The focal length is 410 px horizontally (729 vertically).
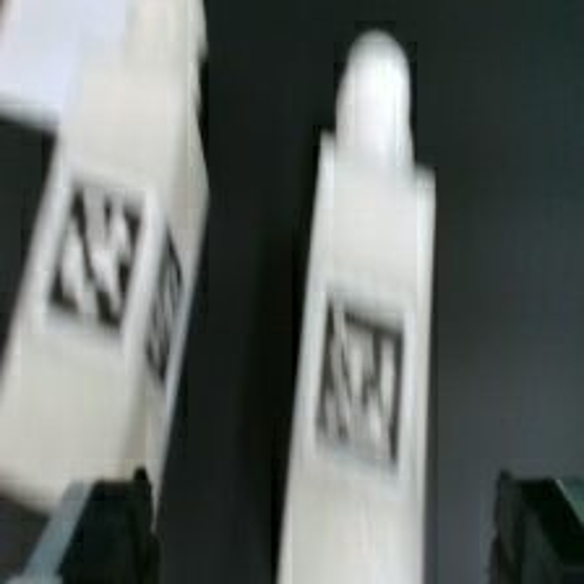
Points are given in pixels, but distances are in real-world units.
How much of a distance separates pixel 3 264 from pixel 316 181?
0.339 feet

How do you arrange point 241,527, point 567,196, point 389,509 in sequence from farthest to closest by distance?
point 567,196, point 241,527, point 389,509

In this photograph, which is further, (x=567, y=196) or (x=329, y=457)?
(x=567, y=196)

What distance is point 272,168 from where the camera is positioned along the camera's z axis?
0.145 meters

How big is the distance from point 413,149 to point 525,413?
6.1 cm

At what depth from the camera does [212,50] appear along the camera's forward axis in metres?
0.155

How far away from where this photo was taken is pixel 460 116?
153mm

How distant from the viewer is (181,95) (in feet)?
0.388

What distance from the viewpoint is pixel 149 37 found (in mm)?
125

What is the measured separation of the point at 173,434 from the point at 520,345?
0.362 ft

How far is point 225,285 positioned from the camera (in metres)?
0.135

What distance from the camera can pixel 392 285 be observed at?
0.342 feet

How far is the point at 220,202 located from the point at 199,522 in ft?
0.194

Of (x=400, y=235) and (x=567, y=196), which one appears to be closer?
(x=400, y=235)

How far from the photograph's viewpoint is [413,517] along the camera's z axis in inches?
3.61

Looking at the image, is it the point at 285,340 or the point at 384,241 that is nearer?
the point at 384,241

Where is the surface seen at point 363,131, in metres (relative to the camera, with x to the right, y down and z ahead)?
(0.020, -0.026, 0.121)

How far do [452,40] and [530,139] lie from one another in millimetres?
35

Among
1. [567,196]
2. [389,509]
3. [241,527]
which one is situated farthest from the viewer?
[567,196]

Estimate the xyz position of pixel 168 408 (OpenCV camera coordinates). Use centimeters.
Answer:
(-3.8, 2.0, 12.1)

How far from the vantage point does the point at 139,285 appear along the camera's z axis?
103mm

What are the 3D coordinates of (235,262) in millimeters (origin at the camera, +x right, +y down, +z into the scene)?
(-20, -5, 137)

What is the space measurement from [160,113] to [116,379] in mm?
43
